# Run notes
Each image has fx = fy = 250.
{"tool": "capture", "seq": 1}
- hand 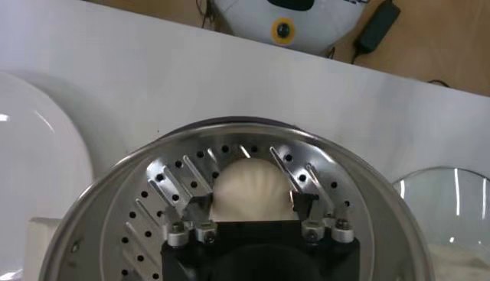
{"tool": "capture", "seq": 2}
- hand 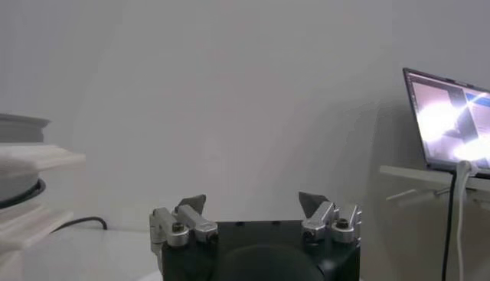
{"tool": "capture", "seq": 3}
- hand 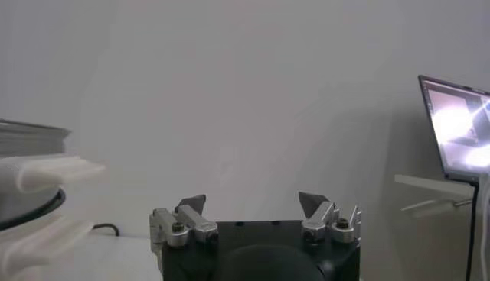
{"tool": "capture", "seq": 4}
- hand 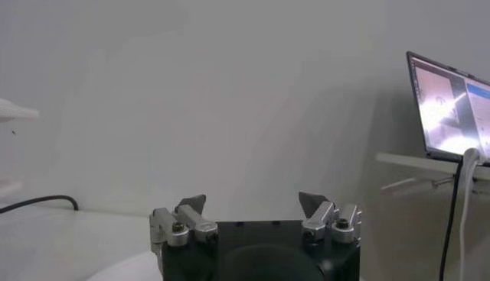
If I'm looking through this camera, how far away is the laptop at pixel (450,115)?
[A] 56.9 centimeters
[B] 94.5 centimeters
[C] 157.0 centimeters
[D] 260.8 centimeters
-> A
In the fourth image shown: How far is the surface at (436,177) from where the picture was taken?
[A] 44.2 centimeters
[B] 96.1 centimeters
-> A
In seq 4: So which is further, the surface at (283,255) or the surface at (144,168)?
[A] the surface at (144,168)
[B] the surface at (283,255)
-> A
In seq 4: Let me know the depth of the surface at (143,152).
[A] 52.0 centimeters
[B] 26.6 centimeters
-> A
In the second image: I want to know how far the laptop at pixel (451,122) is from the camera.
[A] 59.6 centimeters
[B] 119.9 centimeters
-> A
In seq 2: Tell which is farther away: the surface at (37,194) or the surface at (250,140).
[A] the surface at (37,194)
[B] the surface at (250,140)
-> B
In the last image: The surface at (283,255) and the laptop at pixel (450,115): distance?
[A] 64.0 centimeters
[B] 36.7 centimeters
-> A
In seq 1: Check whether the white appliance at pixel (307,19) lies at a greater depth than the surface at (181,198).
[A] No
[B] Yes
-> B
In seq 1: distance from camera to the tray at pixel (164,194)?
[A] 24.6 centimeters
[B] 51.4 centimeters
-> A
